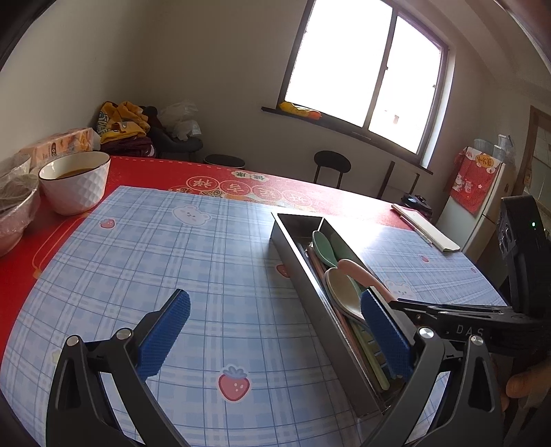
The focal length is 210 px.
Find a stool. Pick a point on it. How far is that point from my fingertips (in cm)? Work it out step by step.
Where the fingertips would meet: at (273, 283), depth ≈ 13.1 cm
Stool: at (215, 159), depth ≈ 110.5 cm
Forward = object depth − fingertip depth = 110.5 − 13.1 = 97.4 cm
Right of the fingertips ≈ -32.4 cm
Down from the fingertips ≈ -42.2 cm
Total distance = √(forward² + right² + down²) = √(97.4² + (-32.4)² + (-42.2)²) = 111.0 cm
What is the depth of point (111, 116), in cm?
60.7
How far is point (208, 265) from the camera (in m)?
0.239
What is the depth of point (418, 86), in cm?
121.1
